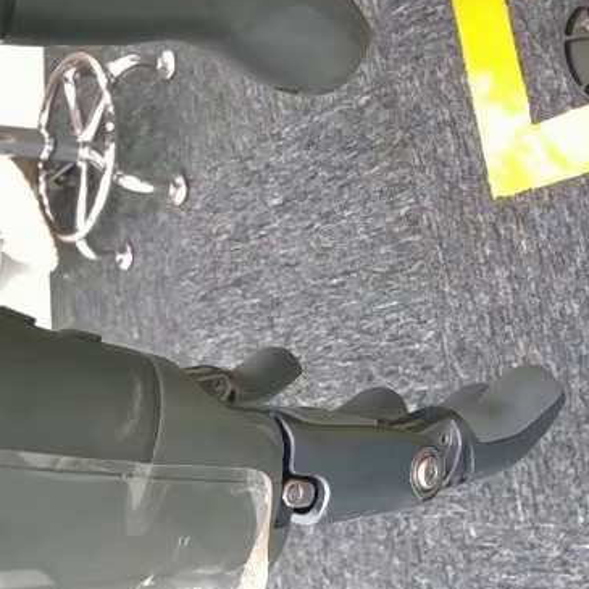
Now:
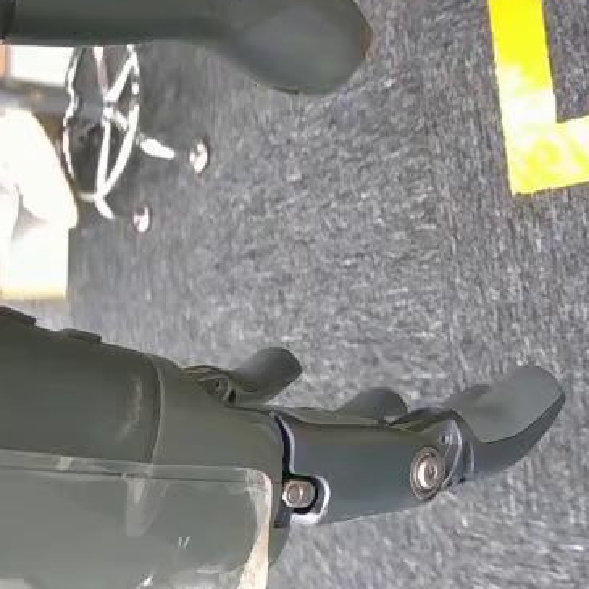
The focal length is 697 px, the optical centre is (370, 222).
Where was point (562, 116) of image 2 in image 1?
[536, 117]
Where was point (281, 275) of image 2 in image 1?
[269, 300]
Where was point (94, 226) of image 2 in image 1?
[75, 269]
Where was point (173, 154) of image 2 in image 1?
[152, 188]
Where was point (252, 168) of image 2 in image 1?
[233, 196]
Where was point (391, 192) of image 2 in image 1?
[373, 207]
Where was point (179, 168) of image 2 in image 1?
[159, 203]
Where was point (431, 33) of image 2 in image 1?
[401, 47]
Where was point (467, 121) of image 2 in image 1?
[443, 131]
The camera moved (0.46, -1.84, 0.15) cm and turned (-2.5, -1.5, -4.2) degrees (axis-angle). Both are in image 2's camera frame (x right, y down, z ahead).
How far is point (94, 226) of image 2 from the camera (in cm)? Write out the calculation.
Match in image 1: (75, 269)
Lens distortion: small
With the camera's turn undone = (75, 269) rotated by (2.5, 1.5, 4.2) degrees = (95, 217)
Parallax in y = 217 − 226 = -9 px, too small to triangulate
Depth by eye ≈ 154.8 cm
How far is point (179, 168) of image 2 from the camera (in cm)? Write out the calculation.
Match in image 1: (159, 203)
Lens distortion: small
With the camera's turn undone = (159, 203) rotated by (2.5, 1.5, 4.2) degrees = (181, 158)
Parallax in y = 158 − 168 = -10 px
Pixels from centre = 158 − 222 = -64 px
Depth = (focal length × move down − pixels from centre × move ahead) / parallax = (697 × (-1.84) − (-64) × 0.15) / (-10) = (-1282.48 − (-9.6)) / (-10) = -1272.88 / (-10) = 127.3 cm
